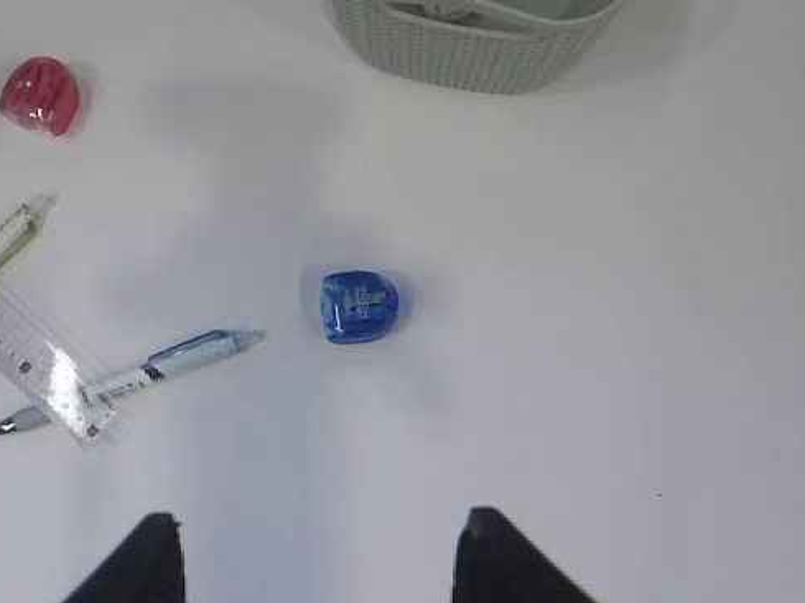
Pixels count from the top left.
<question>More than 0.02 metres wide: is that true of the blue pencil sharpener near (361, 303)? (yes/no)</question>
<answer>yes</answer>
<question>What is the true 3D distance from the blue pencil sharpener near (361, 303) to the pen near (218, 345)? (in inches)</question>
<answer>Straight-line distance, the blue pencil sharpener near (361, 303) to the pen near (218, 345): 3.1 inches.</answer>
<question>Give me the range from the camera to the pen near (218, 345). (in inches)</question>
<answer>The distance from the camera to the pen near (218, 345) is 16.7 inches.</answer>
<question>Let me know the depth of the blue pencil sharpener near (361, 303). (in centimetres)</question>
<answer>The blue pencil sharpener near (361, 303) lies at roughly 41.6 centimetres from the camera.</answer>
